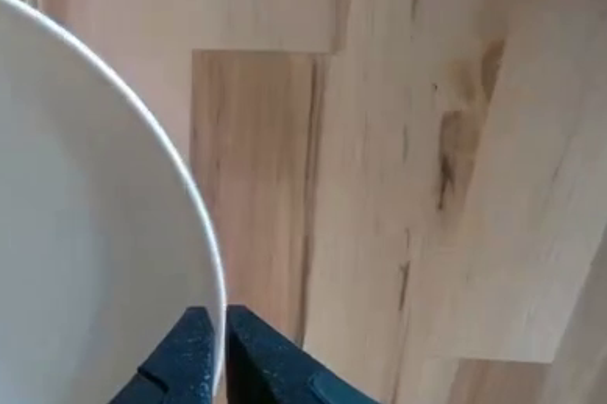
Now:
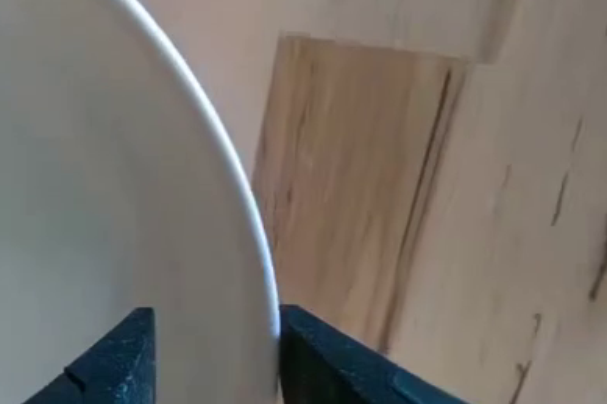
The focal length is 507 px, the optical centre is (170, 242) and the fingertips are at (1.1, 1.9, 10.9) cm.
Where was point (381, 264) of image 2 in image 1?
[293, 207]
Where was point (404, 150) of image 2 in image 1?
[294, 122]
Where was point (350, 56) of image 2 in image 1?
[244, 60]
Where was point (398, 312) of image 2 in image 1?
[311, 242]
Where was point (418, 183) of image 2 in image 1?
[308, 145]
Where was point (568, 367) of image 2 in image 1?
[435, 262]
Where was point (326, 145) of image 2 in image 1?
[239, 127]
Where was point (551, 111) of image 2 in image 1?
[387, 83]
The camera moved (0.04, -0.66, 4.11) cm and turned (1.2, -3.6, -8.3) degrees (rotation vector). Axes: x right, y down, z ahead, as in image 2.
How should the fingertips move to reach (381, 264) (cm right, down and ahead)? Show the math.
In image 1: (293, 207)
Lens distortion: small
Corrected for the turn = (293, 207) rotated by (-1.2, 3.6, 8.3) degrees = (330, 238)
Disparity in x = 330 - 381 = -51 px
Pixels from centre = 330 - 170 = 160 px
Depth = (focal length * move right - pixels from centre * move ahead) / disparity = (507 * 0.04 - 160 * 4.11) / (-51) = (20.28 - 657.6) / (-51) = -637.32 / (-51) = 12.5 cm
Right of the camera = (x - centre x) * depth / focal length = (381 - 170) * 12.5 / 507 = 5.2 cm
Down from the camera = (y - centre y) * depth / focal length = (264 - 242) * 12.5 / 507 = 0.5 cm
From the fingertips = (right, down, depth) - fingertips = (5.2, 0.5, 12.5) - (1.1, 1.9, 10.9) = (4.1, -1.4, 1.6) cm
Between the fingers? no
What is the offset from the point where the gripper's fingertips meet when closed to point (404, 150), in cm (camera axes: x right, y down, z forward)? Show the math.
In image 1: (294, 122)
Lens distortion: small
Corrected for the turn = (294, 122) rotated by (-1.2, 3.6, 8.3) degrees = (343, 153)
Disparity in x = 343 - 404 = -61 px
Pixels from centre = 343 - 170 = 173 px
Depth = (focal length * move right - pixels from centre * move ahead) / disparity = (507 * 0.04 - 173 * 4.11) / (-61) = (20.28 - 711.03) / (-61) = -690.75 / (-61) = 11.3 cm
Right of the camera = (x - centre x) * depth / focal length = (404 - 170) * 11.3 / 507 = 5.2 cm
Down from the camera = (y - centre y) * depth / focal length = (150 - 242) * 11.3 / 507 = -2.1 cm
From the fingertips = (right, down, depth) - fingertips = (5.2, -2.1, 11.3) - (1.1, 1.9, 10.9) = (4.1, -4.0, 0.4) cm
Between the fingers? no
